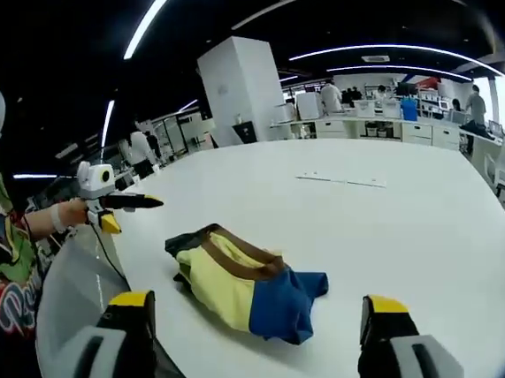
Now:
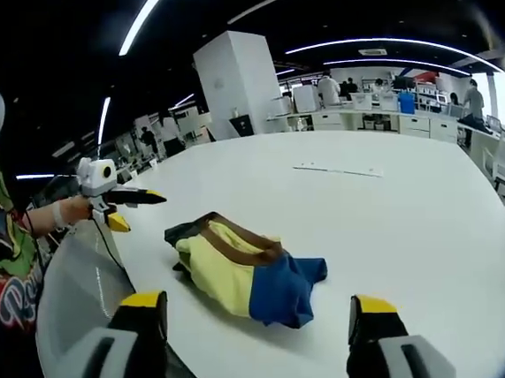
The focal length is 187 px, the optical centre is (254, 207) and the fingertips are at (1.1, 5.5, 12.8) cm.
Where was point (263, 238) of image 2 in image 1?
[264, 251]
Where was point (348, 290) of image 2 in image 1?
[349, 304]
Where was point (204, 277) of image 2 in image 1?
[204, 290]
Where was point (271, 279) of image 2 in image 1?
[272, 294]
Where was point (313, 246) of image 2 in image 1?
[314, 258]
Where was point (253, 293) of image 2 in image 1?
[253, 308]
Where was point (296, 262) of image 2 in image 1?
[297, 276]
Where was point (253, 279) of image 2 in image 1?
[253, 294]
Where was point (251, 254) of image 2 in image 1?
[252, 268]
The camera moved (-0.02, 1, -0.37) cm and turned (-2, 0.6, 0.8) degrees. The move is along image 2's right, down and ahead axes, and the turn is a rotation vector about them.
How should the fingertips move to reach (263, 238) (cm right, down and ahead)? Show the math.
In image 1: (264, 251)
Lens distortion: small
Corrected for the turn = (264, 251) rotated by (2, -0.6, -0.8) degrees = (263, 244)
Disparity in y = 244 - 238 = 6 px, too small to triangulate
Estimated depth ~ 26.6 cm
Right of the camera = (x - centre x) * depth / focal length = (263 - 254) * 26.6 / 187 = 1.3 cm
Down from the camera = (y - centre y) * depth / focal length = (238 - 207) * 26.6 / 187 = 4.4 cm
From the fingertips = (right, down, depth) - fingertips = (1.3, 4.4, 26.6) - (1.1, 5.5, 12.8) = (0.2, -1.1, 13.8) cm
Would the fingertips close on that exact spot? no
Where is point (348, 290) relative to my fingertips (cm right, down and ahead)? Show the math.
In image 1: (349, 304)
Lens distortion: too large to triangulate
Estimated depth ~ 20.5 cm
Right of the camera ~ 12.2 cm
Down from the camera ~ 10.8 cm
From the fingertips = (right, down, depth) - fingertips = (12.2, 10.8, 20.5) - (1.1, 5.5, 12.8) = (11.1, 5.3, 7.7) cm
Would the fingertips close on that exact spot? no
